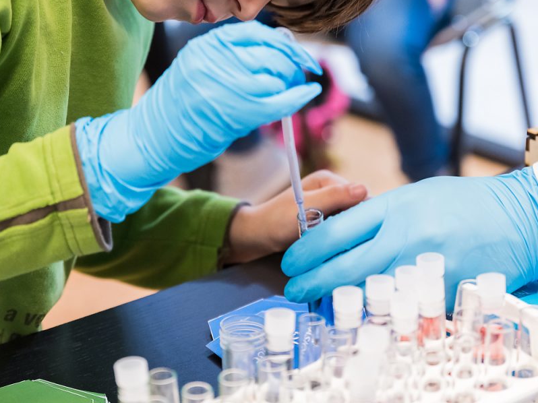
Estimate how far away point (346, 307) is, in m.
1.797
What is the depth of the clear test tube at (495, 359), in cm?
180.0
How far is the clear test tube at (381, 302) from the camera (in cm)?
180.8
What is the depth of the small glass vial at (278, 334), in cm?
178.8
